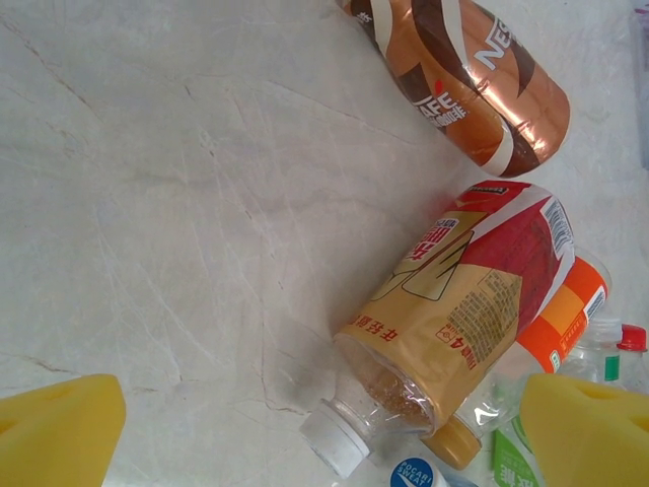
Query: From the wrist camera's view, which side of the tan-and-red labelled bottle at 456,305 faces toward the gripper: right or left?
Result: Left
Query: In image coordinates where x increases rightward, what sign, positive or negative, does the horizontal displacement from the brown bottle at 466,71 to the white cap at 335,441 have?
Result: Negative
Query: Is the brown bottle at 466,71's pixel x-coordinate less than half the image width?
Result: No
